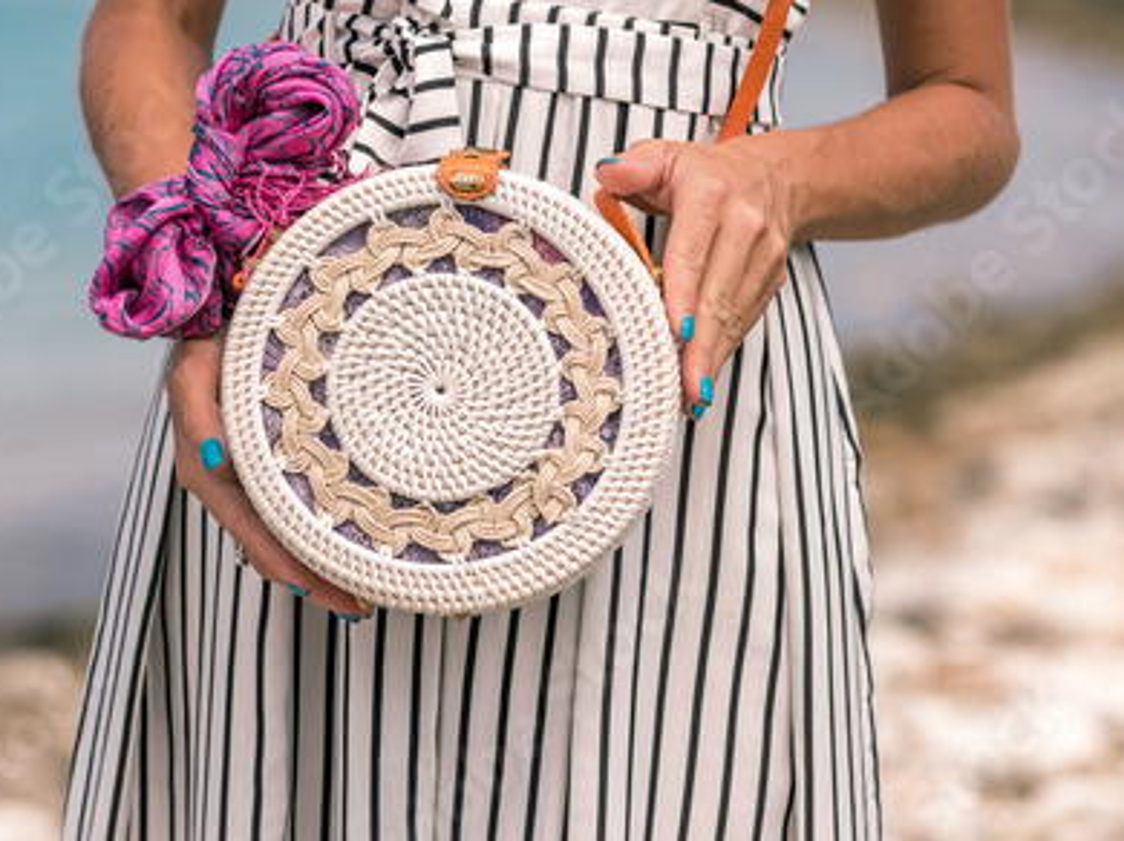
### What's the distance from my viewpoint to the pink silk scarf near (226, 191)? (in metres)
About 0.991 metres.

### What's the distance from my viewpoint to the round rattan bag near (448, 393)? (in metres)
About 0.979 metres.

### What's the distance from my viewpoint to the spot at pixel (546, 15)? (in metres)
About 1.053 metres.

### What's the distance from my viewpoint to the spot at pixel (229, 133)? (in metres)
About 0.993 metres.

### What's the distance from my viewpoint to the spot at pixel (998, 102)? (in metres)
About 1.191 metres.

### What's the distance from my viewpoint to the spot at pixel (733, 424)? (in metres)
About 1.053 metres.

